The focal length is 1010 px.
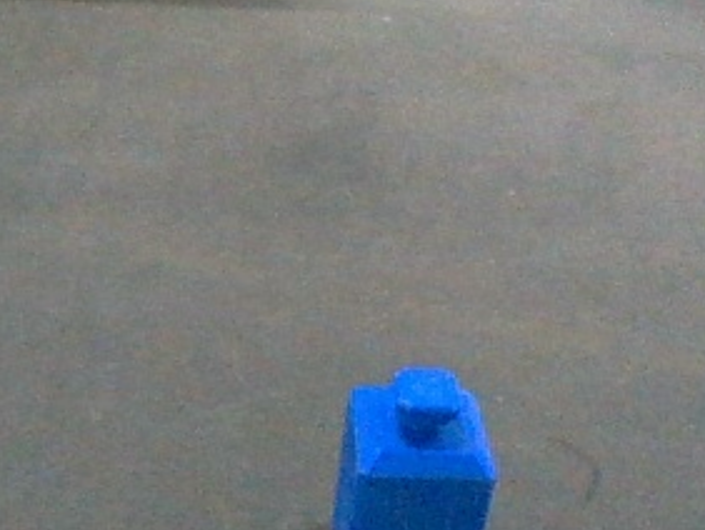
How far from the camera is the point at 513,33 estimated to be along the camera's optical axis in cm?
105.1

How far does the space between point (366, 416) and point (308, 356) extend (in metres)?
0.156

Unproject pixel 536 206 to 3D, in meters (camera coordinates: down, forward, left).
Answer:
(-0.038, 0.692, -0.120)

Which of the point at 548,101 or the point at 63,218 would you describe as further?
the point at 548,101

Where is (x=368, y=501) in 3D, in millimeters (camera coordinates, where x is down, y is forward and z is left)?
(79, 337, -5)

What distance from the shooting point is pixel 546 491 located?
0.436 meters

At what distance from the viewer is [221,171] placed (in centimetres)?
69.8

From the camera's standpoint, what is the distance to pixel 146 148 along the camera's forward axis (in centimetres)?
71.8

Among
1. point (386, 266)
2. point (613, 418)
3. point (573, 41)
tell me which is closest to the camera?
point (613, 418)

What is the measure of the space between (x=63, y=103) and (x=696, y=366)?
505 millimetres

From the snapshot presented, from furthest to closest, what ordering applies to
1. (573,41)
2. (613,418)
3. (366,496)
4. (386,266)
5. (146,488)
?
1. (573,41)
2. (386,266)
3. (613,418)
4. (146,488)
5. (366,496)

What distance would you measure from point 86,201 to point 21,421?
23.1cm

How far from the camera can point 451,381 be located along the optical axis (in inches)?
13.48

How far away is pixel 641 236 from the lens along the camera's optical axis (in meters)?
0.666

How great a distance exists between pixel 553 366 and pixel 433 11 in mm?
656

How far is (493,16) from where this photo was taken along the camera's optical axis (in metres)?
1.103

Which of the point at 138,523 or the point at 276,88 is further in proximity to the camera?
the point at 276,88

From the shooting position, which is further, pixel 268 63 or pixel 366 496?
pixel 268 63

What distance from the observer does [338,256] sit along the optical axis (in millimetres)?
604

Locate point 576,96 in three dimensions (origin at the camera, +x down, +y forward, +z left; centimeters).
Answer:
(-14.3, 89.4, -18.8)

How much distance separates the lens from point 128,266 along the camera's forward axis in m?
0.573

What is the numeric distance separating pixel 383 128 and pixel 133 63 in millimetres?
241

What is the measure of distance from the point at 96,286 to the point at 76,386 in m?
0.094
